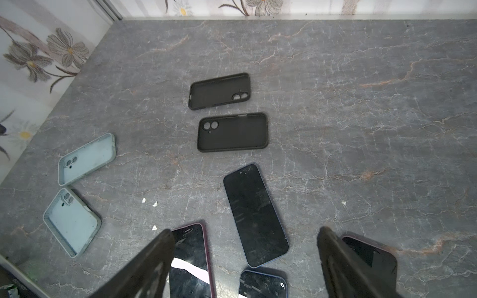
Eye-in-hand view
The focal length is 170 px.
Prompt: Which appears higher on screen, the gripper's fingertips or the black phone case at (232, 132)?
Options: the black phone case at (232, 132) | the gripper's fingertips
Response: the black phone case at (232, 132)

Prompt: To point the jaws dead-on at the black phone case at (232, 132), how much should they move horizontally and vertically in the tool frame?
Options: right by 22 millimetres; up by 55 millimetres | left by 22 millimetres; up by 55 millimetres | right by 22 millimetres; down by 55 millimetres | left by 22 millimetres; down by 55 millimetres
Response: left by 22 millimetres; down by 55 millimetres

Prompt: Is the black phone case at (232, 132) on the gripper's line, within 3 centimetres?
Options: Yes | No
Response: No

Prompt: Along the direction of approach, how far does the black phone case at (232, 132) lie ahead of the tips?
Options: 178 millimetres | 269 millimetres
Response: 269 millimetres

